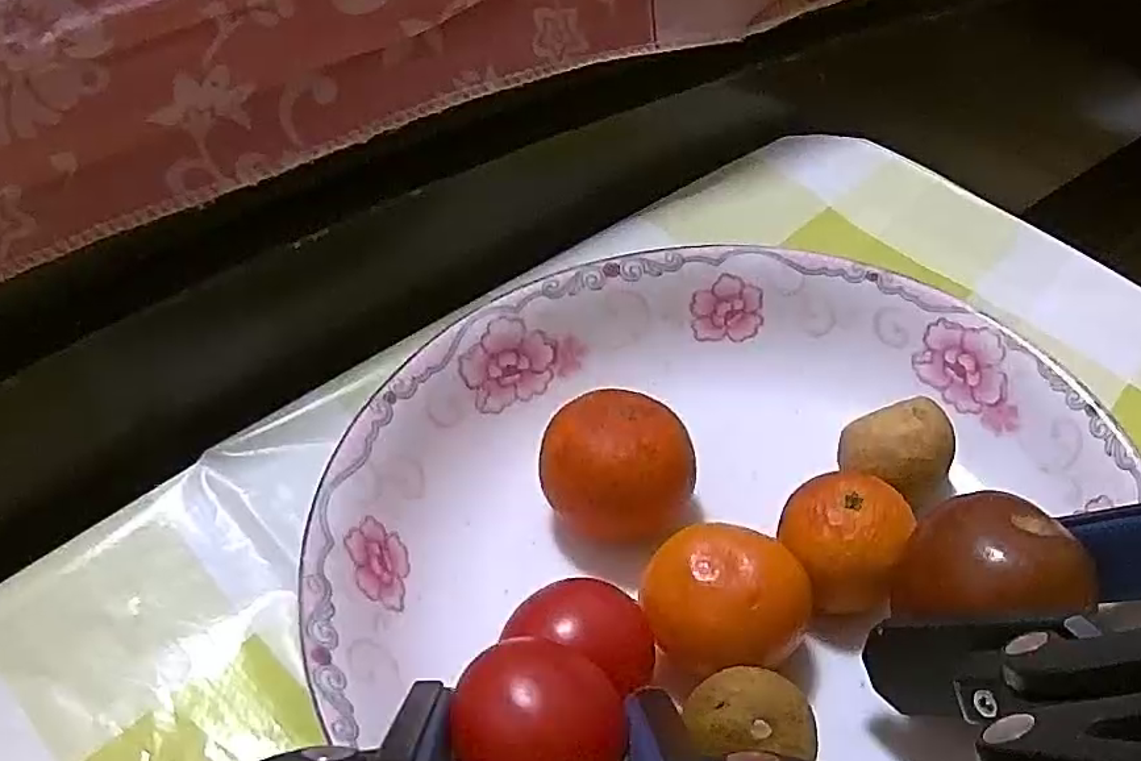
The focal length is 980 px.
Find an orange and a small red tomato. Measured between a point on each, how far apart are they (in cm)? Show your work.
Orange: at (727, 598), depth ≈ 18.0 cm
Small red tomato: at (587, 615), depth ≈ 17.7 cm
Gap across the image ≈ 2.6 cm
Depth gap = 18.0 - 17.7 = 0.3 cm
Total distance = sqrt(gap across the image^2 + depth gap^2) = sqrt(2.6^2 + 0.3^2) = 2.6 cm
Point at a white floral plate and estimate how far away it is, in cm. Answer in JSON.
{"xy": [434, 532], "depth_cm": 21.4}
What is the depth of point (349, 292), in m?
0.26
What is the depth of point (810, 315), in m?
0.24
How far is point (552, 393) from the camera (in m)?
0.24
